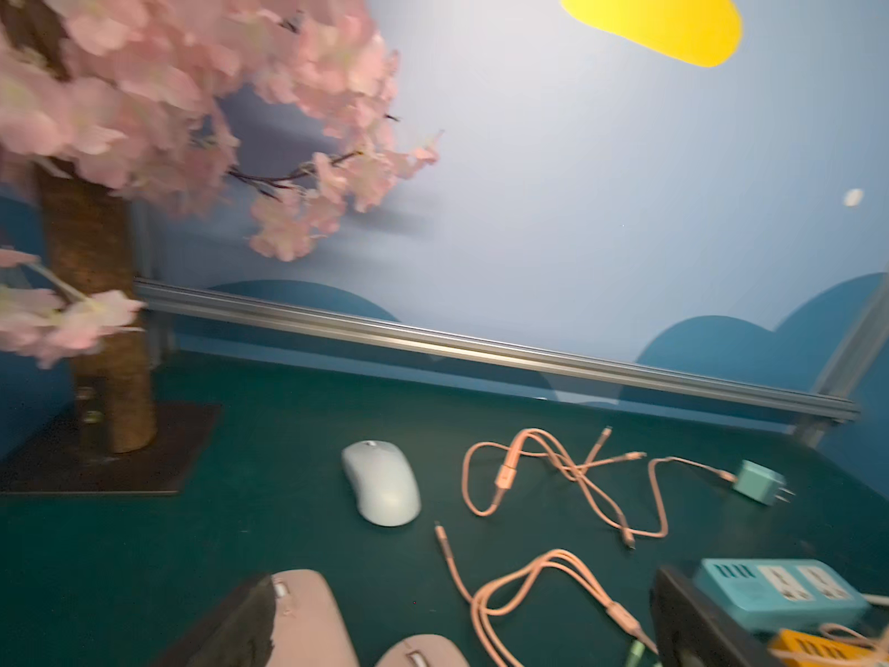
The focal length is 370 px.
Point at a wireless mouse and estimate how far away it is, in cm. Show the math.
Pixel: (378, 471)
Opposite edges: (367, 440), (397, 525)
Apparent size = √((397 - 367)² + (525 - 440)²) = 90 px
Physical size ≈ 8.7 cm
Distance from the camera = focal length · physical size / apparent size = 370 · 8.7 / 90 = 35.8 cm
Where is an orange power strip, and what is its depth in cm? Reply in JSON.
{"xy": [797, 642], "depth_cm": 28.7}
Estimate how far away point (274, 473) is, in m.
0.362
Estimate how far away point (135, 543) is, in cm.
27.7
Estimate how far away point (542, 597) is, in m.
0.307
